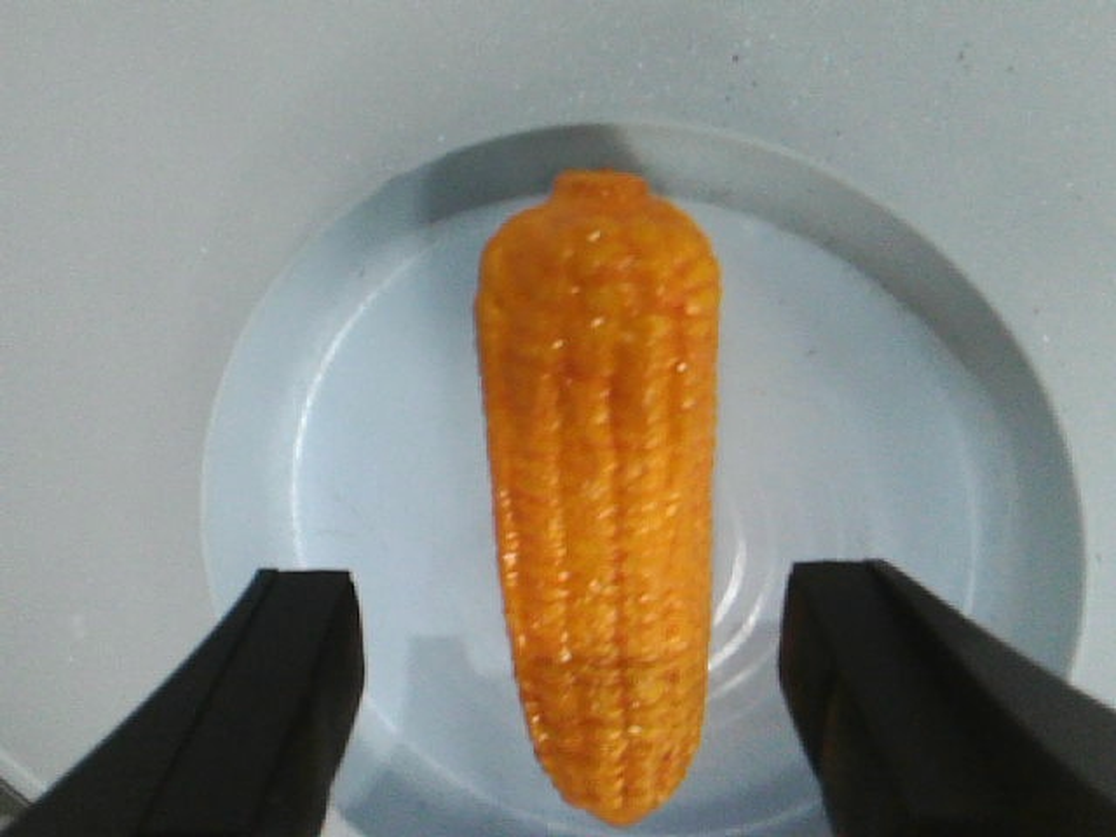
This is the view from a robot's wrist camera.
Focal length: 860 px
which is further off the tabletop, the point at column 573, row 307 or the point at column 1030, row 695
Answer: the point at column 1030, row 695
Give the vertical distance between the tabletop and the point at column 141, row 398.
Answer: roughly 0.0 centimeters
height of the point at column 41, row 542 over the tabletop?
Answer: roughly 0.0 centimeters
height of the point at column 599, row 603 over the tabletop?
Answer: roughly 4.5 centimeters
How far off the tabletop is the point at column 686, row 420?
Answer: roughly 4.2 centimeters
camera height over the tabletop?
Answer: roughly 18.9 centimeters
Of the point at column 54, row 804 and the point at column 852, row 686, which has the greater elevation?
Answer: the point at column 54, row 804
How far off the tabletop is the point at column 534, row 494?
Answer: roughly 4.6 centimeters
